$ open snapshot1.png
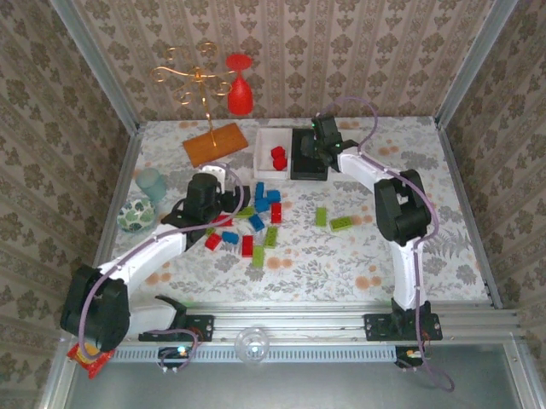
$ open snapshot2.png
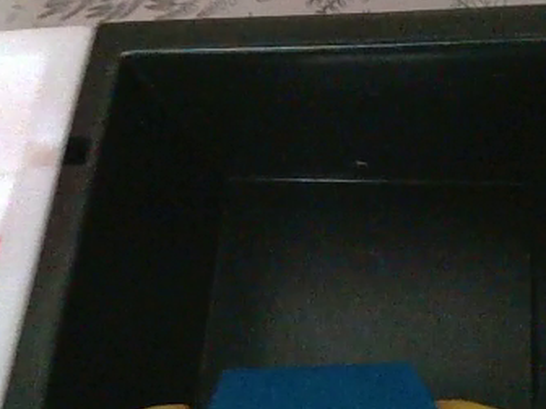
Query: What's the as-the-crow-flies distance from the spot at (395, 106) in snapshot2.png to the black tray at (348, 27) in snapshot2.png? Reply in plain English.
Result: In the real scene, the spot at (395, 106) in snapshot2.png and the black tray at (348, 27) in snapshot2.png are separated by 3 centimeters, point to point.
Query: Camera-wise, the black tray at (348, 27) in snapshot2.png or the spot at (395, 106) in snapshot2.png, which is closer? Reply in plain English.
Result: In the depth comparison of the black tray at (348, 27) in snapshot2.png and the spot at (395, 106) in snapshot2.png, the closer one is the black tray at (348, 27) in snapshot2.png.
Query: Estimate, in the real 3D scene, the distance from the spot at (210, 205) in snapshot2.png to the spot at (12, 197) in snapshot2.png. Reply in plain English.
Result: The actual distance between the spot at (210, 205) in snapshot2.png and the spot at (12, 197) in snapshot2.png is close to 7 centimeters.
